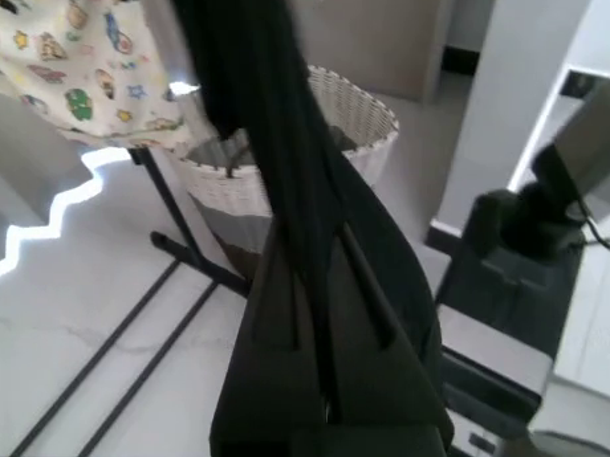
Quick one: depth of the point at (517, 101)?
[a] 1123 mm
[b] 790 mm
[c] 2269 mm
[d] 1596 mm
[b]
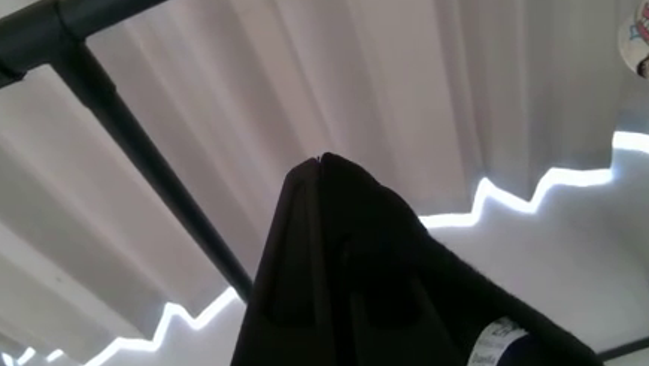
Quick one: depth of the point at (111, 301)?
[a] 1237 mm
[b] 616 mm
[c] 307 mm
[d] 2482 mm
[a]
